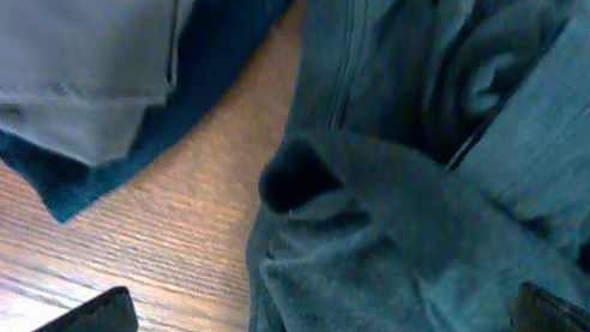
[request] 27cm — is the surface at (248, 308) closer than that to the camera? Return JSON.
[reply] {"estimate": true}
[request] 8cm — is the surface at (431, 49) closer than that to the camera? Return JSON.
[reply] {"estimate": false}
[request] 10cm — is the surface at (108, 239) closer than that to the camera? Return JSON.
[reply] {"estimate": false}
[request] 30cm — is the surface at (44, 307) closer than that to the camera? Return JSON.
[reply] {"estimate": true}
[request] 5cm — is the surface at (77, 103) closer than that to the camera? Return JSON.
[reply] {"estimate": false}
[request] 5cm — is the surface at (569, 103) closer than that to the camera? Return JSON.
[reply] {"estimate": false}
